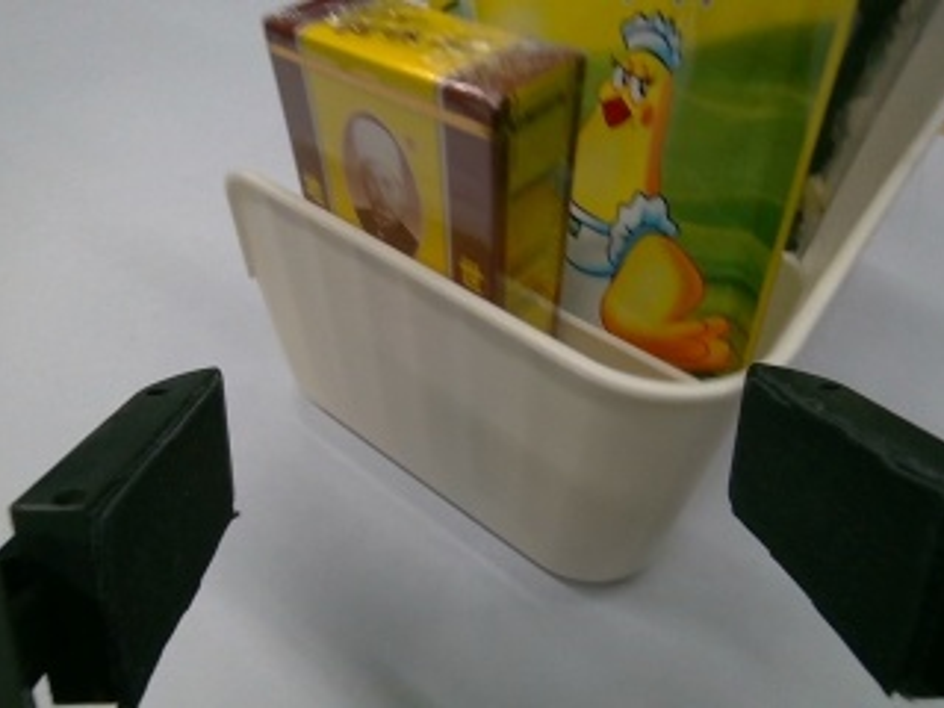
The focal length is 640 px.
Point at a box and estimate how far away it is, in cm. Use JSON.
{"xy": [435, 134], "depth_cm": 10.8}
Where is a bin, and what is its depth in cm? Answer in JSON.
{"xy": [464, 399], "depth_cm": 13.7}
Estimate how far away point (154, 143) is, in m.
0.350
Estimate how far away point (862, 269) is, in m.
0.266
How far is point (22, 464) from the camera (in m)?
0.202
